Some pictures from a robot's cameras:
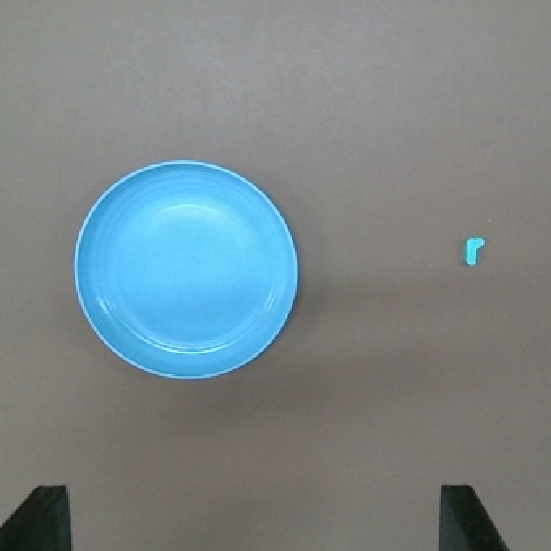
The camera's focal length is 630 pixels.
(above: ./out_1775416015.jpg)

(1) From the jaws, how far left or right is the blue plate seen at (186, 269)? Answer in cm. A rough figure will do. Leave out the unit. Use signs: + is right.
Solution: -9
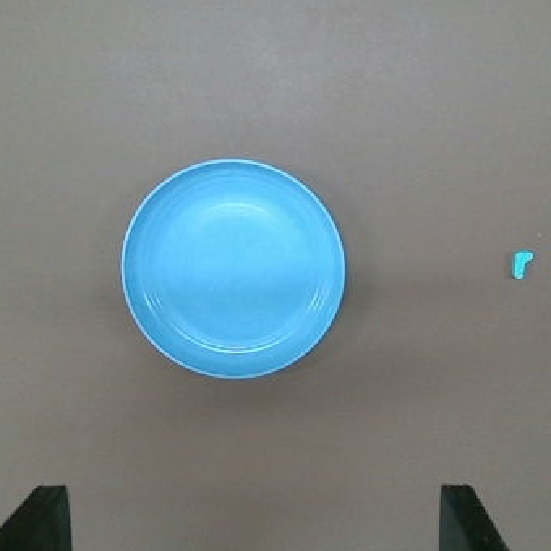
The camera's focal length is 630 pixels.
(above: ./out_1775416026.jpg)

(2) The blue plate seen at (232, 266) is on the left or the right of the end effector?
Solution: left
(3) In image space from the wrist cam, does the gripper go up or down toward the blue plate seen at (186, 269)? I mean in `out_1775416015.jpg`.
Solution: up
